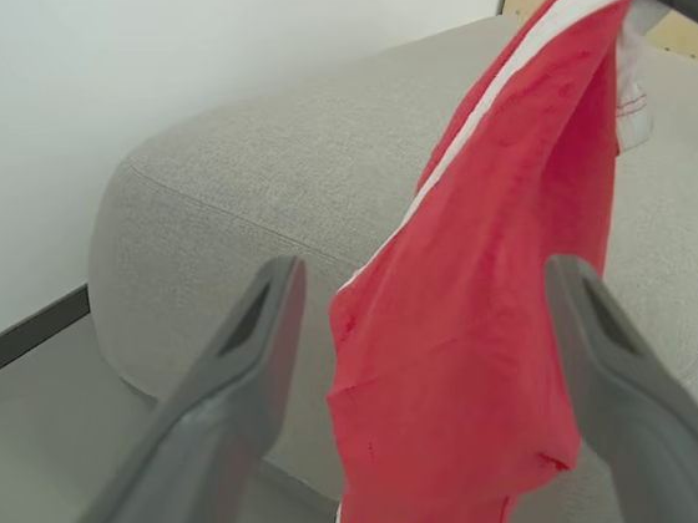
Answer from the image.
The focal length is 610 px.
**What distance is the spot at (117, 331) from the camera at?**
Roughly 586 mm

**the spot at (676, 477) further than 50 mm from cam**
Yes

**I need the actual distance from the spot at (52, 506) to the spot at (137, 370), not the on-screen one.**
Roughly 166 mm

**Tell me the distance between the camera and the spot at (612, 522).**
Roughly 401 mm

